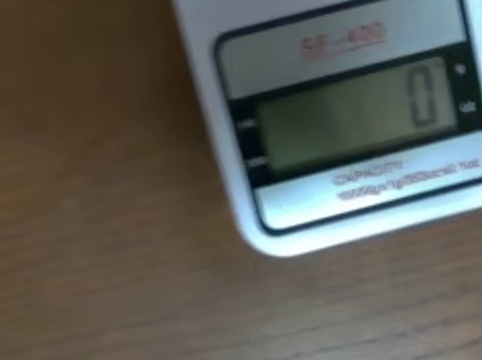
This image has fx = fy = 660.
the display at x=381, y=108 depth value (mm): 178
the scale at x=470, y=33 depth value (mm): 175
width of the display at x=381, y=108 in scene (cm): 2
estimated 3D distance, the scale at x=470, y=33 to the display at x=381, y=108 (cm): 3
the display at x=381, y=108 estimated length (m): 0.05
